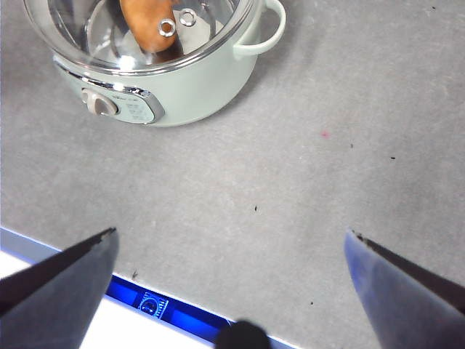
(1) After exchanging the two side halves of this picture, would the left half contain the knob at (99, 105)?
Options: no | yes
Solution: no
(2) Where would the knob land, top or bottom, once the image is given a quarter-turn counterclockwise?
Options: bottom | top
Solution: bottom
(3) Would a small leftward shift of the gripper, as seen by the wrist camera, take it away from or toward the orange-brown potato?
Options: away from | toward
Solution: toward
